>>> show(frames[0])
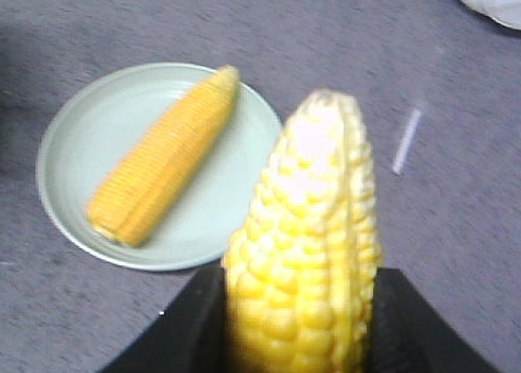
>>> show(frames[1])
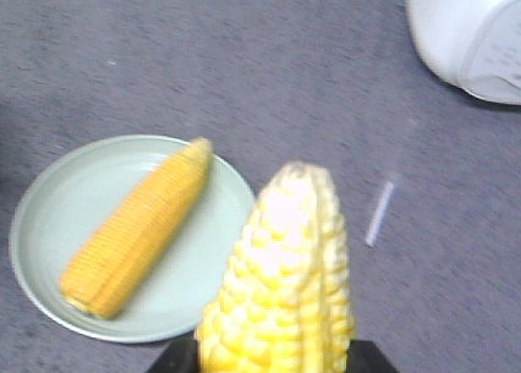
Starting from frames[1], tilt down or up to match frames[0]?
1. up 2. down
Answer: 2
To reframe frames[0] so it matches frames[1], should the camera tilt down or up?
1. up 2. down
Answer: 1
